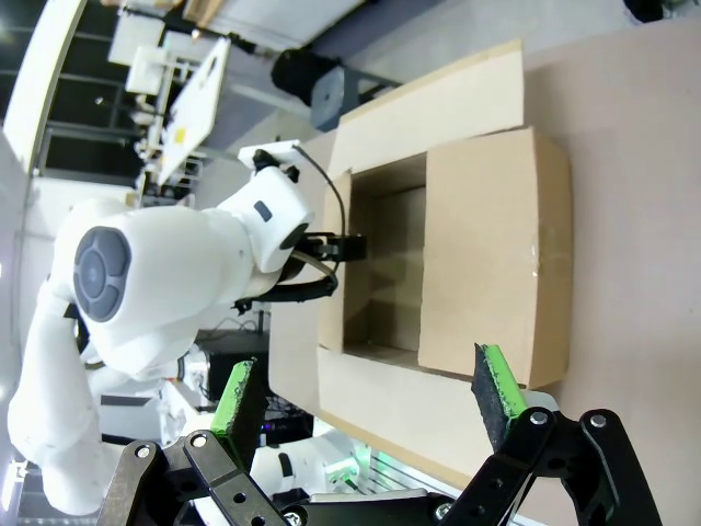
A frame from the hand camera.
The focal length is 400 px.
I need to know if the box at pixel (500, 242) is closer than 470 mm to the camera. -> Yes
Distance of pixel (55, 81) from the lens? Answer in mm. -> 3540 mm
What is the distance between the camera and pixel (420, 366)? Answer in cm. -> 45.2 cm
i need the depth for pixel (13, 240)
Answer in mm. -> 3514 mm
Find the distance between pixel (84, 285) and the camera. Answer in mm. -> 241 mm
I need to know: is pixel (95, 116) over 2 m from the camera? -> Yes
